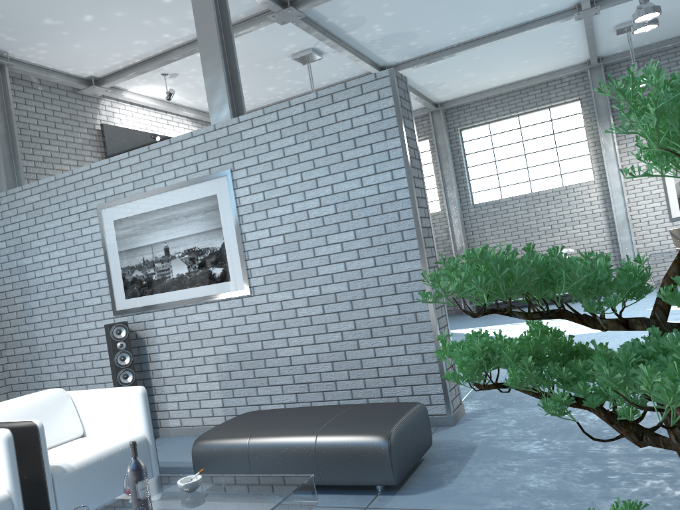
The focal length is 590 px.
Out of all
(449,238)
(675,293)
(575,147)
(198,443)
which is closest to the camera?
(675,293)

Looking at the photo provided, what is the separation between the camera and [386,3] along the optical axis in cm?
650

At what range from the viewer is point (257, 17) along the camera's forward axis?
6.26m

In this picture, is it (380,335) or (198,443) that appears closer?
(198,443)

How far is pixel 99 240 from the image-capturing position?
534cm

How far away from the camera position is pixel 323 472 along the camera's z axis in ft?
10.1

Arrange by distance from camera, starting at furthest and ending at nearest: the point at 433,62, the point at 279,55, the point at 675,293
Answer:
the point at 433,62 → the point at 279,55 → the point at 675,293

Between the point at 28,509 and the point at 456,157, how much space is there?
958 centimetres

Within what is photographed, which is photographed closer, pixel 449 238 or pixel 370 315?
pixel 370 315

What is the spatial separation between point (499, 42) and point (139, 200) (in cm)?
573

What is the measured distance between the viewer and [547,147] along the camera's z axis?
35.2ft

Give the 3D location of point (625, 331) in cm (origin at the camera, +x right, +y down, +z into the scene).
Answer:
(314, 84, 649)

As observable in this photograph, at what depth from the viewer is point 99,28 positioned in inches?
236

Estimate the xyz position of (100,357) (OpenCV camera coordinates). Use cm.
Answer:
(-220, 94, 540)

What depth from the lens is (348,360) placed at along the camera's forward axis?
4.33m

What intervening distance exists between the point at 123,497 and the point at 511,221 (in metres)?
9.33

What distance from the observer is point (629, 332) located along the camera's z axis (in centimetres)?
640

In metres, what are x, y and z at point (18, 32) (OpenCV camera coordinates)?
(-3.16, -2.19, 5.80)

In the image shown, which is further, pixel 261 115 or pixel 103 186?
pixel 103 186

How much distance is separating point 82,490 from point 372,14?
5.64 meters

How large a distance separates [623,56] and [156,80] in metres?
7.49

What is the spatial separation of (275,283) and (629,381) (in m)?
4.05

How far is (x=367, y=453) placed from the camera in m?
2.97
